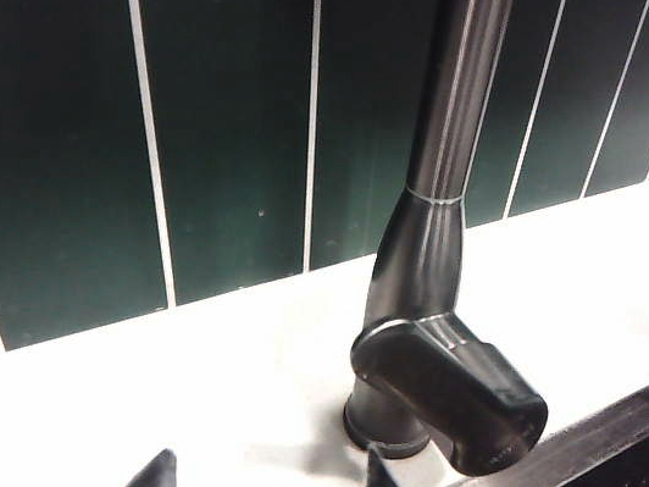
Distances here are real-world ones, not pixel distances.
**Question:** need distance the point at x=582, y=477 to the point at x=511, y=471
**Answer:** Estimated: 1.5in.

**Question:** Give me the depth of the point at x=294, y=267.
**Answer:** It's 12.4in away.

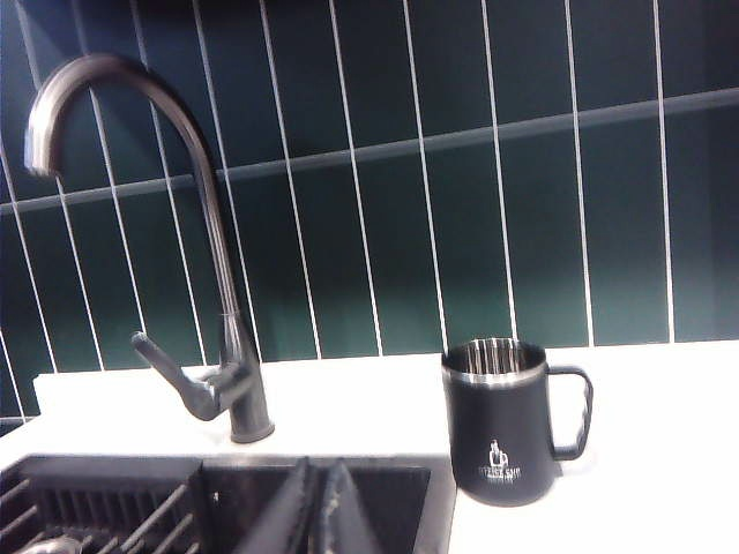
**Question:** need distance the point at x=286, y=285 to the point at x=722, y=251
**Answer:** Estimated: 18.0in.

**Question:** Give me the depth of the point at x=286, y=285.
**Answer:** It's 24.6in away.

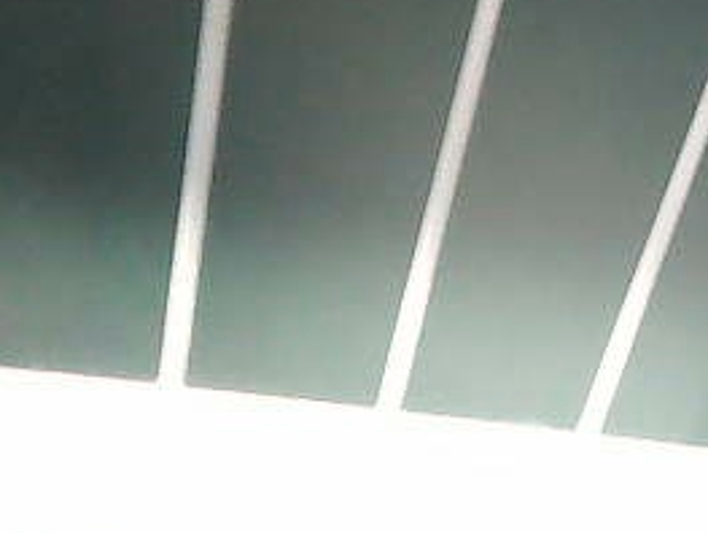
**Question:** need distance the point at x=488, y=281 to the point at x=219, y=227
**Answer:** Estimated: 3.6in.

**Question:** Give me the depth of the point at x=488, y=281.
**Answer:** It's 16.2in away.

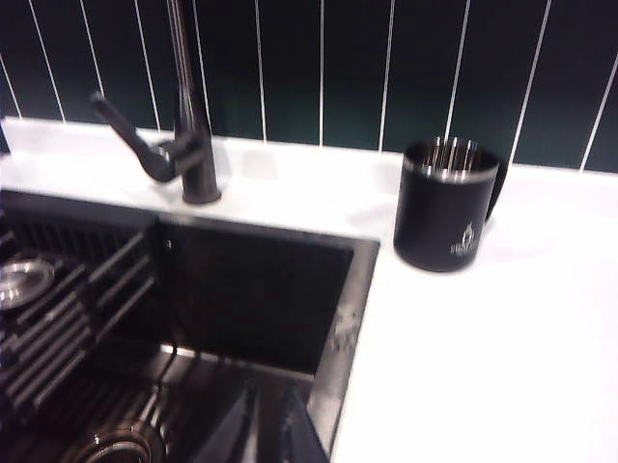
**Question:** need distance the point at x=103, y=388 to the point at x=586, y=130
**Answer:** Estimated: 25.6in.

**Question:** Give me the depth of the point at x=241, y=37.
**Answer:** It's 20.6in away.

